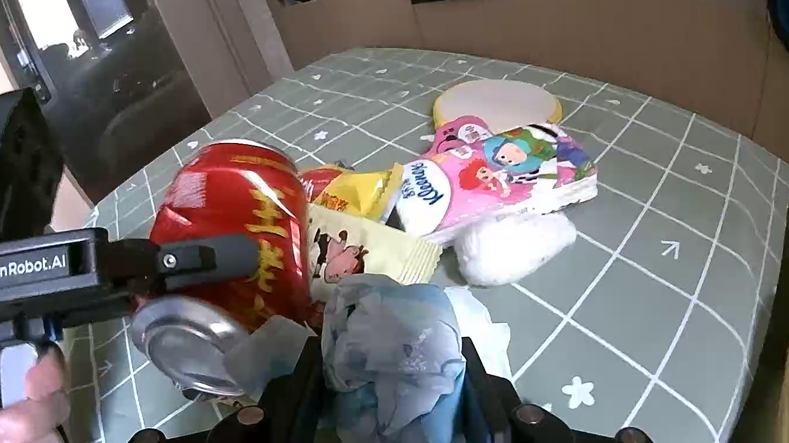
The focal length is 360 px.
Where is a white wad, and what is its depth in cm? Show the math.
Position in the image: (512, 242)
Edge pixels: (510, 216), (523, 278)
Span in the image = √((523 − 510)² + (278 − 216)²) = 63 px
Physical span ≈ 2.9 cm
Distance = focal length × physical span ÷ span in the image = 360 × 2.9 ÷ 63 = 16.6 cm
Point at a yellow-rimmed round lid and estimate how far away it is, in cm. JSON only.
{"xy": [495, 104], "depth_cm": 25.6}
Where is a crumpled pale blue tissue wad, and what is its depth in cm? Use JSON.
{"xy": [389, 353], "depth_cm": 8.7}
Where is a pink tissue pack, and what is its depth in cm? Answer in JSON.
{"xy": [495, 183], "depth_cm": 17.3}
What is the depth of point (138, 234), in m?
0.287
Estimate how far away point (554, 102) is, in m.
0.246
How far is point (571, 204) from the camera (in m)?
0.187
